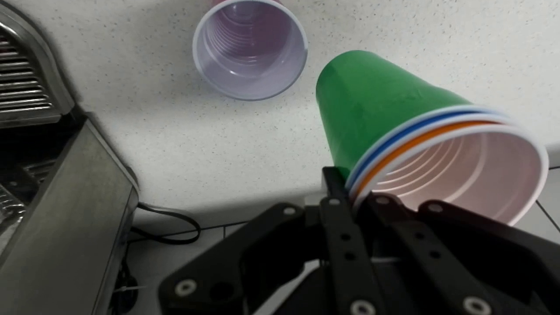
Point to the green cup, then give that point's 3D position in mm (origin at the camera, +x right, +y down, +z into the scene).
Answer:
(380,96), at (49, -31, 161)

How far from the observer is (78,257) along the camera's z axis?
344 mm

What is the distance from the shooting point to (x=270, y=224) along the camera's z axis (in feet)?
0.370

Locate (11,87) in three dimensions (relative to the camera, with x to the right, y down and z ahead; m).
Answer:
(-0.293, -0.076, 0.348)

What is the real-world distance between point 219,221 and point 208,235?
4.0 cm

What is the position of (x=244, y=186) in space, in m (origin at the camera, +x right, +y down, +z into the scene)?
(-0.066, 0.051, 0.566)

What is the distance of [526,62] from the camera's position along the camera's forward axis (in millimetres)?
427

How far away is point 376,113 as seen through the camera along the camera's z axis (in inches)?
5.98

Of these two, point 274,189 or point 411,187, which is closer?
point 411,187

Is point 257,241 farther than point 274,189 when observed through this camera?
No

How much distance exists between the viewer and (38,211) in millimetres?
299

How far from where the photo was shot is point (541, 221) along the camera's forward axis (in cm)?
57.6

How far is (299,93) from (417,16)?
0.535ft

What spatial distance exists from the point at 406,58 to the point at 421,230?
354 mm

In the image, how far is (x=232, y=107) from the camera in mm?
436

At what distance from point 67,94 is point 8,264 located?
0.649ft

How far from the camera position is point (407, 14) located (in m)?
0.360

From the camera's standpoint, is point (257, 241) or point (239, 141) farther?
point (239, 141)
